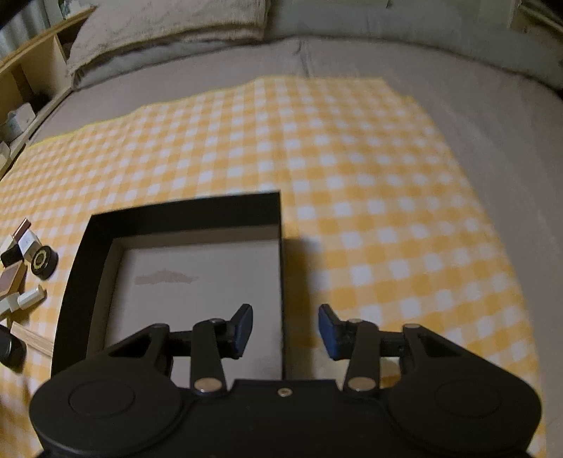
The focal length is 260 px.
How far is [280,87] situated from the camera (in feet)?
1.35

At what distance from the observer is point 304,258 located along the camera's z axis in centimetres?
24.7

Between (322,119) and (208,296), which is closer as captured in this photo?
(208,296)

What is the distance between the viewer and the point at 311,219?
0.27m

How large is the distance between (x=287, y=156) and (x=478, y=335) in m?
0.30

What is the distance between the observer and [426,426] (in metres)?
0.04

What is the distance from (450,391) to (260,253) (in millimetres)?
217

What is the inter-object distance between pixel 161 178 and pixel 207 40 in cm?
57.5

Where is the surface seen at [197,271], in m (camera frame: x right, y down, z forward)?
(-0.089, 0.026, 0.245)

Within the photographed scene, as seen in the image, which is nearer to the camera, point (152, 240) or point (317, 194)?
point (152, 240)

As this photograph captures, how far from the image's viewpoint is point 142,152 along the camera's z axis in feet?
1.20

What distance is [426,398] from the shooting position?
0.149ft

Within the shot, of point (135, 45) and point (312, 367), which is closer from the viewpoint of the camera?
point (312, 367)

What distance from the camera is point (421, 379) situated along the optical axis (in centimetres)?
5.2

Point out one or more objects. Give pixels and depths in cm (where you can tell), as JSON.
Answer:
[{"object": "empty black box", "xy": [175, 215], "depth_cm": 20.7}, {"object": "puck", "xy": [44, 262]}]

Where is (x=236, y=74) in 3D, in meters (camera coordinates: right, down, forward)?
(-0.115, -0.379, 0.490)

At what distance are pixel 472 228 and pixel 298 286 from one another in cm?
21.5

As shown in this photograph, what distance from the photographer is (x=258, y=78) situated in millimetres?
465
